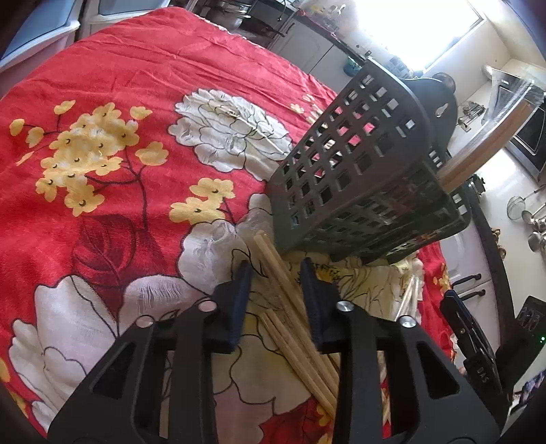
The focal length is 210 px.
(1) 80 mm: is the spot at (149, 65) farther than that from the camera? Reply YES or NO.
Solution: YES
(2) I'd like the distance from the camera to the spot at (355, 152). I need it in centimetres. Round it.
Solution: About 9 cm.
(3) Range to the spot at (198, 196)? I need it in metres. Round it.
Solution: Around 0.12 m.
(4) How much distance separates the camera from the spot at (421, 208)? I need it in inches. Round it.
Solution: Around 4 in.
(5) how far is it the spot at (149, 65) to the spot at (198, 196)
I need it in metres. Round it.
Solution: Close to 0.17 m.
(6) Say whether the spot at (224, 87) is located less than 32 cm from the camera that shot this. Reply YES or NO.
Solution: YES
